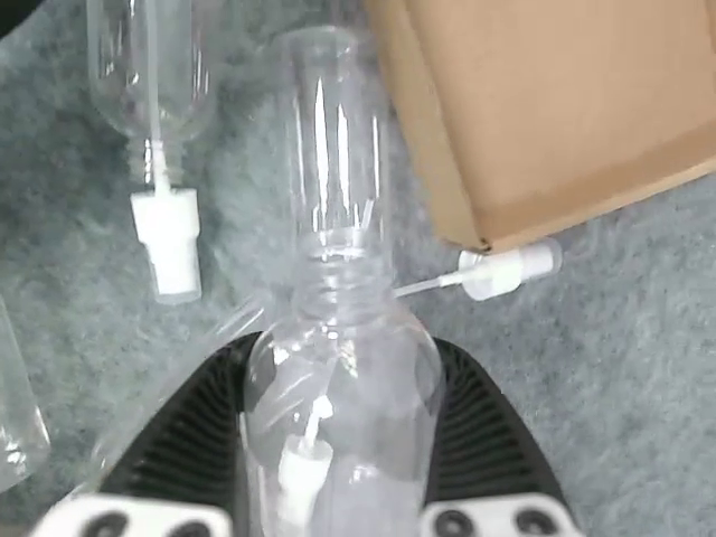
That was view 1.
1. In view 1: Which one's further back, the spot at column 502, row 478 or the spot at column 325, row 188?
The spot at column 325, row 188
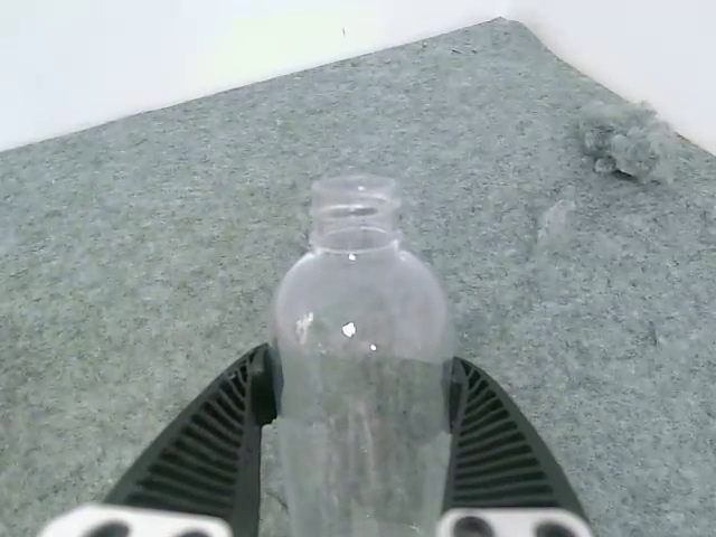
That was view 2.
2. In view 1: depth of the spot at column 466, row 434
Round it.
10 cm
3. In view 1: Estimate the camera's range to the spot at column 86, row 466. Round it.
21 cm
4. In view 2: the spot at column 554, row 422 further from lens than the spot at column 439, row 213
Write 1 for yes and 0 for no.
0
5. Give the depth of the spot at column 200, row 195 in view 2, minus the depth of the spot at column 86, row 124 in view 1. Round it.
15 cm
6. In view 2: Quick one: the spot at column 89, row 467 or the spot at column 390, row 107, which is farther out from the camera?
The spot at column 390, row 107
